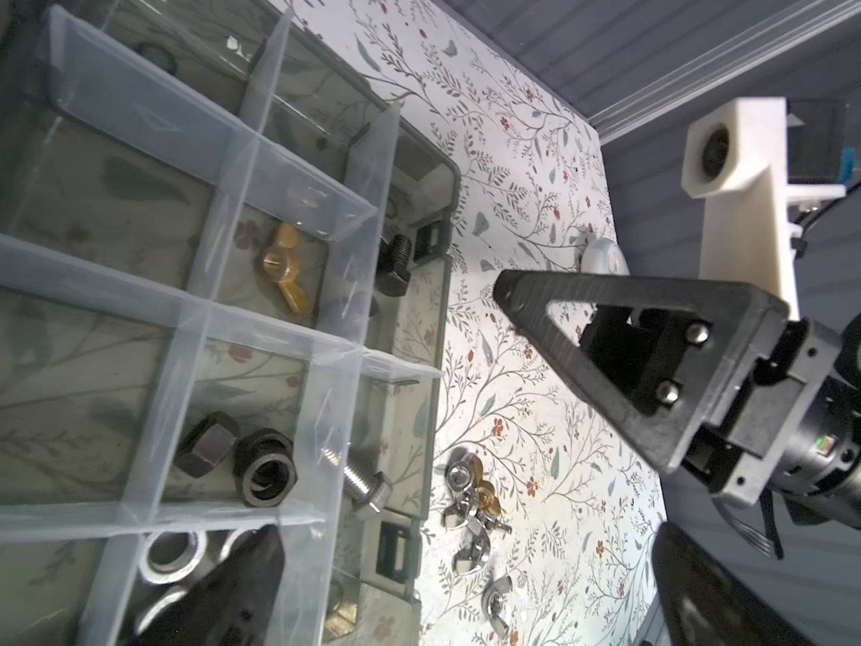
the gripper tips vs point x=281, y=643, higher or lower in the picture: higher
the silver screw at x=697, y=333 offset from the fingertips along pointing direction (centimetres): 5.0
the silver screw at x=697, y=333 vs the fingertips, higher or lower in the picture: higher
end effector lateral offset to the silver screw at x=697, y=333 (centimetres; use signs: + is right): +7.9
